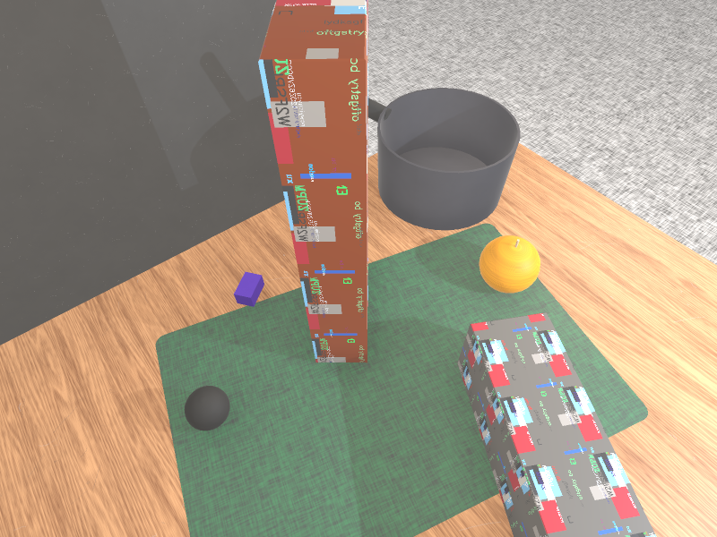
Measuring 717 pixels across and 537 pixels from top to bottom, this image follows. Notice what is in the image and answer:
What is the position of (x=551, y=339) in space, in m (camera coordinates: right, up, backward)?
(0.166, -0.061, -0.403)

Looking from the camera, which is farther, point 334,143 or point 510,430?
point 510,430

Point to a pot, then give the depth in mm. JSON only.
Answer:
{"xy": [445, 145], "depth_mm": 680}

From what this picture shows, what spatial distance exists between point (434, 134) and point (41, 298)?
0.705m

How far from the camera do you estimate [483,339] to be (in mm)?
404

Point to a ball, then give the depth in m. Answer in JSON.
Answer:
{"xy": [207, 408], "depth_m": 0.411}

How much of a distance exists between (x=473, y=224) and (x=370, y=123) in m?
1.778

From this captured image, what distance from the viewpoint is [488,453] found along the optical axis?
415 millimetres

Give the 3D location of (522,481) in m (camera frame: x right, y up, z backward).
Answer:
(0.120, -0.157, -0.344)

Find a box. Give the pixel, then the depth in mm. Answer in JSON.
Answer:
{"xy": [323, 160], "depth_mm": 274}

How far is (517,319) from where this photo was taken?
1.367 ft

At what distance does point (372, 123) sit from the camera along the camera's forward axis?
88.29 inches

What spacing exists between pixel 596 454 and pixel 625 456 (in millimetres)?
101

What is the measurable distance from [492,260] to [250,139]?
54.9cm

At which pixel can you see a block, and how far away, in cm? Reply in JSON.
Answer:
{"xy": [249, 289], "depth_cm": 51.5}

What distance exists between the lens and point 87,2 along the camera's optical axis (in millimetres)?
579

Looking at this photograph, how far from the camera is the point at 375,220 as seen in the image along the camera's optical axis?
23.65 inches

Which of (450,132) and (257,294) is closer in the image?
(257,294)

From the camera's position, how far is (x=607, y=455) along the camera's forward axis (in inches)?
13.53

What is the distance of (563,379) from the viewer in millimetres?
381

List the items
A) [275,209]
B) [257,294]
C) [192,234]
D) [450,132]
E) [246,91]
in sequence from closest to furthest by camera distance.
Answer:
[257,294], [275,209], [450,132], [246,91], [192,234]
